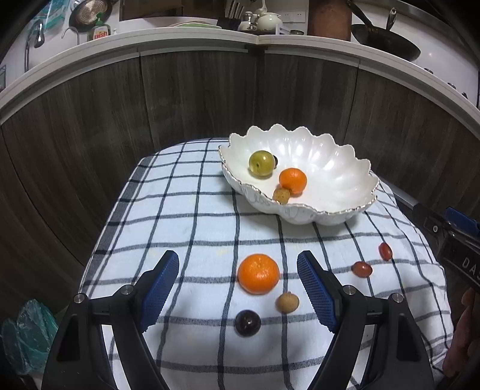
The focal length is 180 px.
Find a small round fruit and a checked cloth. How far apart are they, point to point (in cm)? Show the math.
Small round fruit: pixel (260, 161), depth ≈ 31.7 cm
Checked cloth: pixel (177, 202), depth ≈ 29.8 cm
Offset in the image plane ≈ 15.9 cm
Depth offset = 31.7 - 29.8 = 1.9 cm
Distance = √(offset in the image plane² + depth offset²) = √(15.9² + 1.9²) = 16.0 cm
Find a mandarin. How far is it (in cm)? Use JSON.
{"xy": [259, 272], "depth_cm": 17.6}
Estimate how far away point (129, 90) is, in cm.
33.5
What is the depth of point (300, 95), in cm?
52.3
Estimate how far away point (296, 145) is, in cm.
39.5
